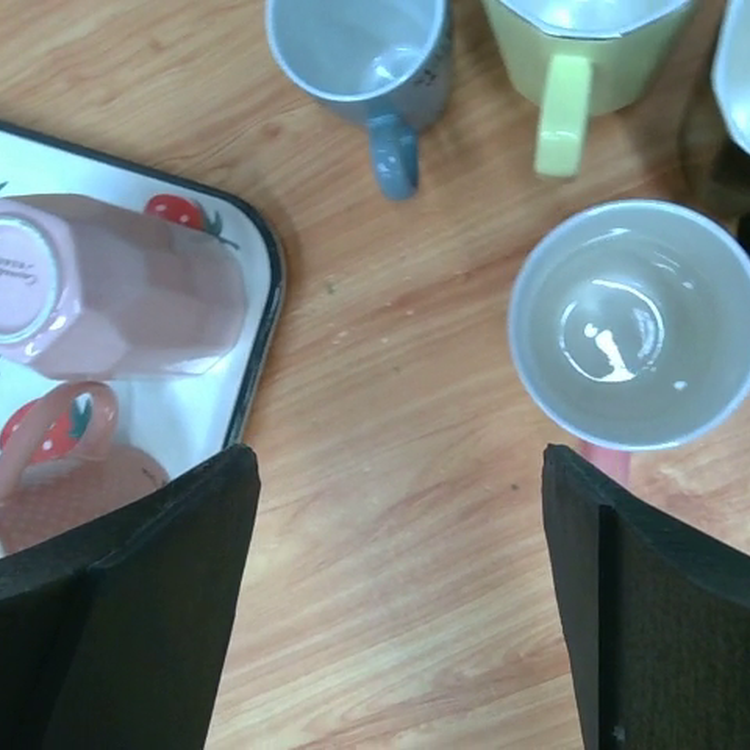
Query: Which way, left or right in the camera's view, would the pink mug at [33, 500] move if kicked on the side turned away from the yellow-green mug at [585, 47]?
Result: right
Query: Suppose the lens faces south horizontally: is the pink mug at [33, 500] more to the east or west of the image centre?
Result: east
